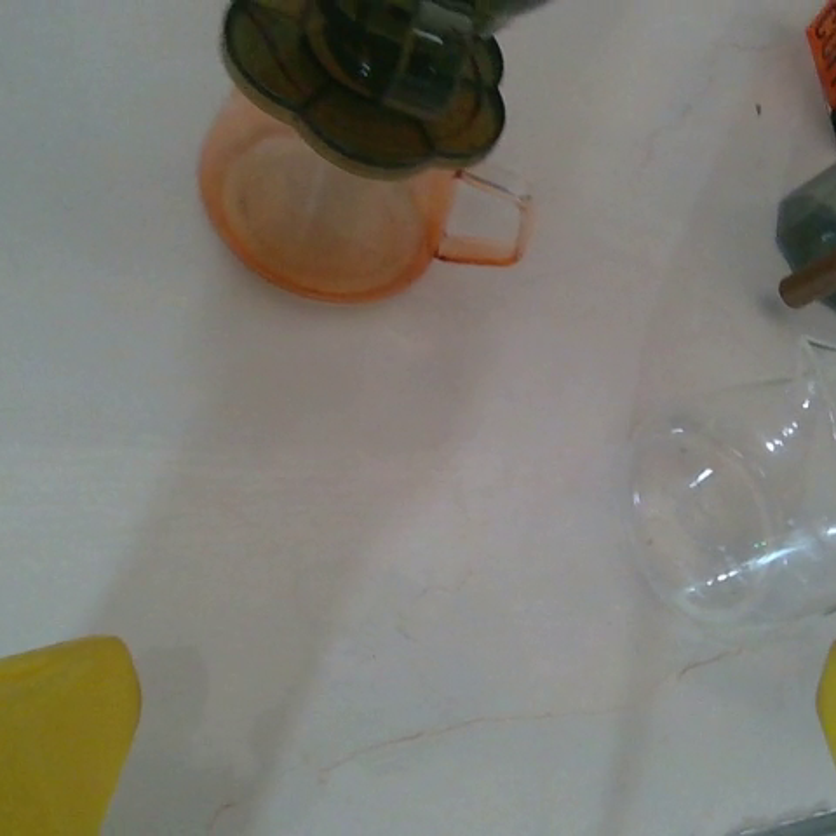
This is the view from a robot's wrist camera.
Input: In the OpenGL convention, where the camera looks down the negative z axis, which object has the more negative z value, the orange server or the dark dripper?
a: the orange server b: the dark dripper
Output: a
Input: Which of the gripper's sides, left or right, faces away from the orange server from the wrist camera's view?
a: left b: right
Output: b
